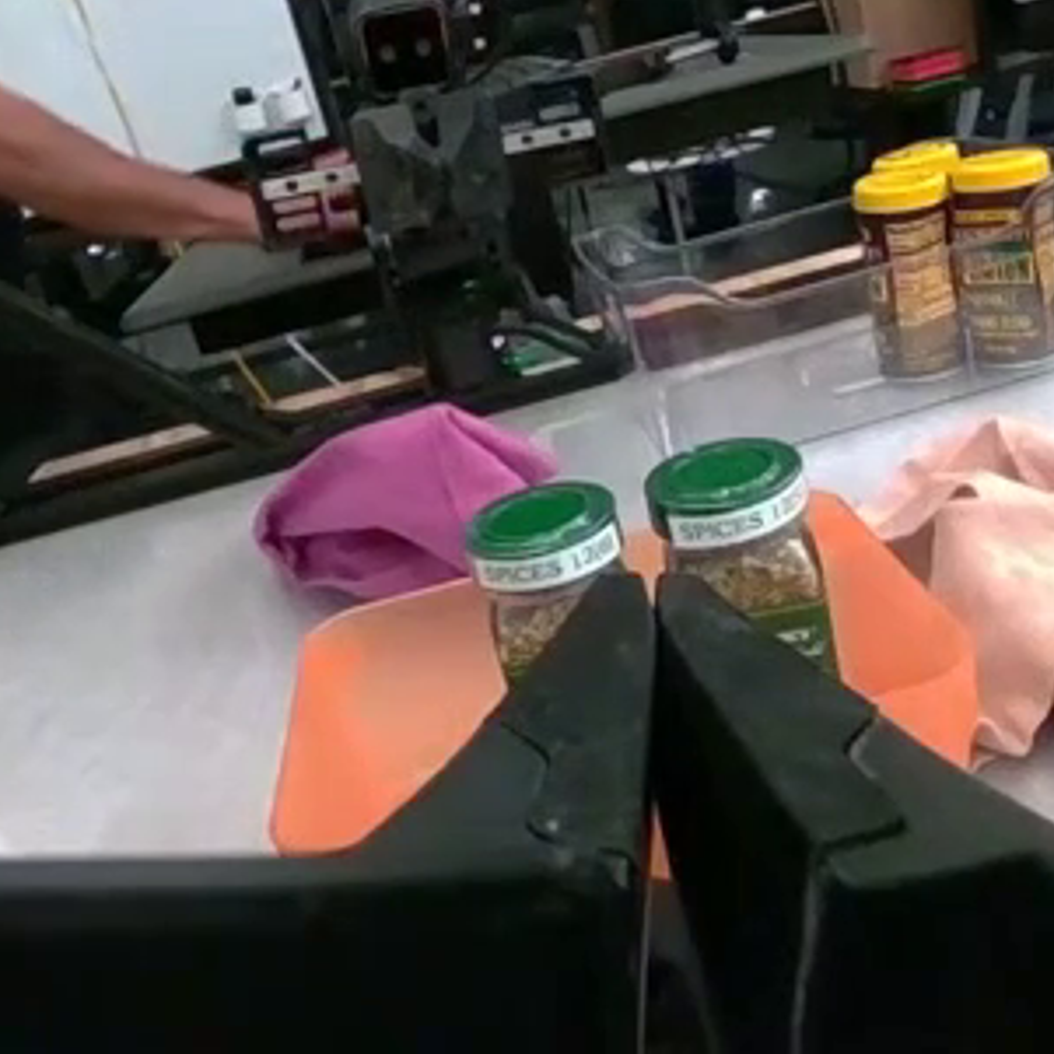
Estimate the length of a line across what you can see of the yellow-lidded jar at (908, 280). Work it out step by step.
Actual size ≈ 11.1 cm
Opposite edges: (899, 169), (917, 374)
Size in pixels = √((917 - 899)² + (374 - 169)²) = 206 px
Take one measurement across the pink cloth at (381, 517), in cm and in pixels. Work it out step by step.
Actual size ≈ 10.7 cm
Opposite edges: (319, 587), (471, 418)
Size in pixels = √((471 - 319)² + (587 - 418)²) = 227 px
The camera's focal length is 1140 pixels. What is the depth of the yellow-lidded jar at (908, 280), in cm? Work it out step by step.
Depth = focal length × actual size / size in pixels = 1140 × 11.1 / 206 = 61.4 cm
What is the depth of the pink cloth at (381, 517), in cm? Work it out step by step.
Depth = focal length × actual size / size in pixels = 1140 × 10.7 / 227 = 53.7 cm
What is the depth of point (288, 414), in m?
0.826
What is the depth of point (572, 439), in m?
0.687
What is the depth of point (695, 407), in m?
0.617
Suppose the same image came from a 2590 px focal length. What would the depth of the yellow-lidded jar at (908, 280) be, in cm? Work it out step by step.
Depth = focal length × actual size / size in pixels = 2590 × 11.1 / 206 = 139.6 cm
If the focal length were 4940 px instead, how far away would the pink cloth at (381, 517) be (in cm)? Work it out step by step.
Depth = focal length × actual size / size in pixels = 4940 × 10.7 / 227 = 232.9 cm
